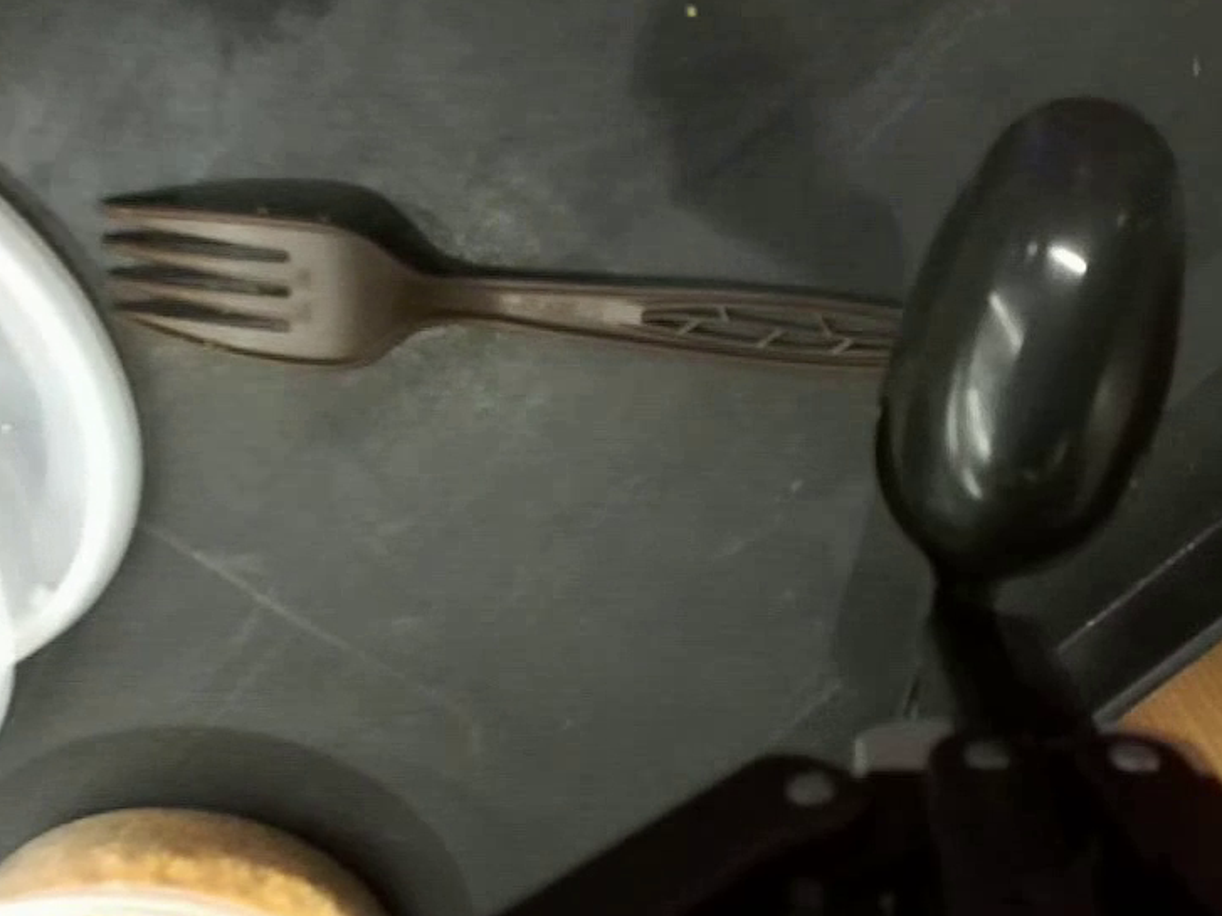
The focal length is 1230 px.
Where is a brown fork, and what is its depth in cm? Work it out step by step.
Location: (278, 288)
Edge pixels: (123, 265), (839, 368)
Size in pixels = sqrt((839 - 123)^2 + (368 - 265)^2) = 723 px
True size: about 13.0 cm
Depth = focal length * true size / size in pixels = 1230 * 13.0 / 723 = 22.1 cm
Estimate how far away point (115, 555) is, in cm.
23.9
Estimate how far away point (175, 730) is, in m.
0.263
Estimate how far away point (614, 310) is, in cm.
22.7
